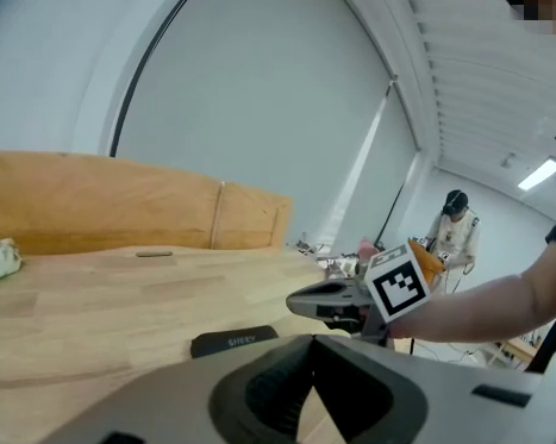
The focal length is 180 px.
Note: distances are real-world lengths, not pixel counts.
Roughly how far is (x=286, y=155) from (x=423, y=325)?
109.8 centimetres

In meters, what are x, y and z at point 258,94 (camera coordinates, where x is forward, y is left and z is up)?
(0.844, 0.113, 0.647)

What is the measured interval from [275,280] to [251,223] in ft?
1.050

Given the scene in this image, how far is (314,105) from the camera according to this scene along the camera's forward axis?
1.075 meters

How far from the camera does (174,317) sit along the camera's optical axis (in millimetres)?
325

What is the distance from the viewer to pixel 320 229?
165.3 cm

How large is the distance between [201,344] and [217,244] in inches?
20.56

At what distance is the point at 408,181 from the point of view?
2756 millimetres

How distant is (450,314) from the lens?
152mm

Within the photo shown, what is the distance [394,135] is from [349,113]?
1.058 m

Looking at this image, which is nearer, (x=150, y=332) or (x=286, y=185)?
(x=150, y=332)

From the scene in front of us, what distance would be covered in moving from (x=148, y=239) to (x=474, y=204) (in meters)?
4.405

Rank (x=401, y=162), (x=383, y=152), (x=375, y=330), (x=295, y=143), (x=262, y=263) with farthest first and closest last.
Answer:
(x=401, y=162), (x=383, y=152), (x=295, y=143), (x=262, y=263), (x=375, y=330)

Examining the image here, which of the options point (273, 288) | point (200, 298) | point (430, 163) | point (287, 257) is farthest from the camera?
point (430, 163)

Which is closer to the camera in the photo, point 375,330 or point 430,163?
point 375,330

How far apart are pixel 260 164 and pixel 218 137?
27.8 centimetres

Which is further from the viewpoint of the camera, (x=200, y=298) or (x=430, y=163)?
(x=430, y=163)

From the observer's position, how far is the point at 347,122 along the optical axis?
1.319 metres

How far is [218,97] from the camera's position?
738mm

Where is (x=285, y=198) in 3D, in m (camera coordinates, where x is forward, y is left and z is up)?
(0.918, -0.035, 0.121)

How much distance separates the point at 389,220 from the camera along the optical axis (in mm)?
2902

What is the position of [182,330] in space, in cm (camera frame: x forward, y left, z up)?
(30.1, 19.4, -20.3)

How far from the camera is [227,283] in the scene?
1.648 ft
